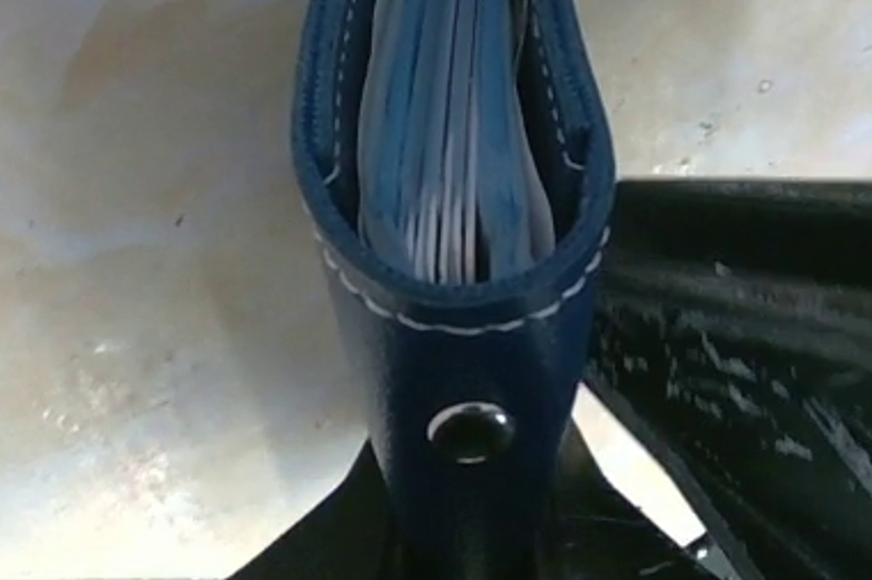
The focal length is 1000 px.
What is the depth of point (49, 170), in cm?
11.6
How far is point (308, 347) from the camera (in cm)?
15.3
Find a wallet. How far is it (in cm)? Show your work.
Position in the image: (462, 349)
Edges: (335, 321), (597, 263)
Apparent size = √((597 - 335)² + (321 - 263)²) = 268 px
Real size ≈ 1.9 cm
Distance from the camera = focal length × real size / apparent size = 1000 × 1.9 / 268 = 7.1 cm
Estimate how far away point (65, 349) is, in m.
0.130
